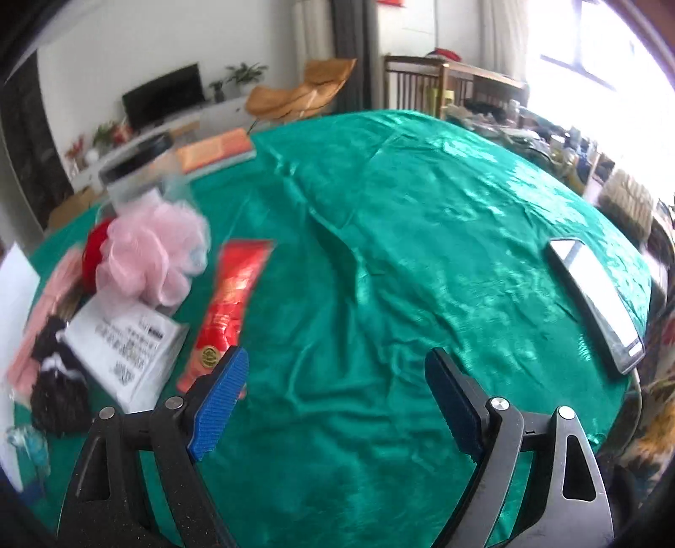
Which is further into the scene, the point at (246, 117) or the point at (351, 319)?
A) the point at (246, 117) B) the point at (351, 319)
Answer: A
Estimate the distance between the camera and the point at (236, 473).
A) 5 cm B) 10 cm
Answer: B
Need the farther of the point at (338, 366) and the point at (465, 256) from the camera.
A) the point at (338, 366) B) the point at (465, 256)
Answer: B
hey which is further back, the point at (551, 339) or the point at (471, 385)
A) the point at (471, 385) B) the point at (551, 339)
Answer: B
